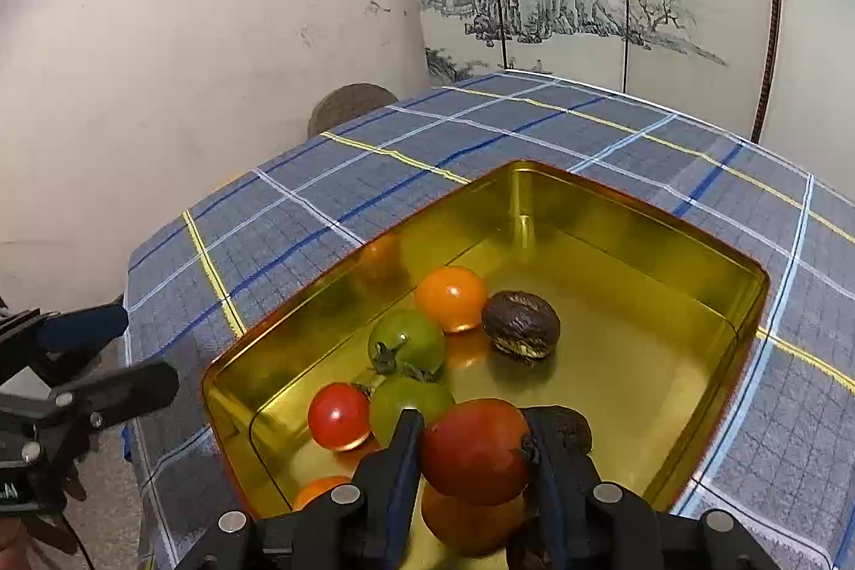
**Question:** Should I tell a person facing the camera to turn to their left from the dark brown fruit located at [519, 322] to find the red tomato located at [339, 409]?
**Answer:** no

**Question:** Suppose a leash fixed at the camera lets a toy go as far as the red-orange tomato located at [474, 460] at most. Could the toy get to the red tomato located at [339, 409]?
**Answer:** no

**Question:** Suppose one were moved onto the camera's line of sight to the other, both keeping their distances. Which of the dark brown fruit located at [519, 322] or the red-orange tomato located at [474, 460] would be blocked?
**Answer:** the dark brown fruit

**Question:** If the red-orange tomato located at [474, 460] should be pushed away from the red tomato located at [339, 409], do the fingers go on its left or right side in the camera image?
**Answer:** left

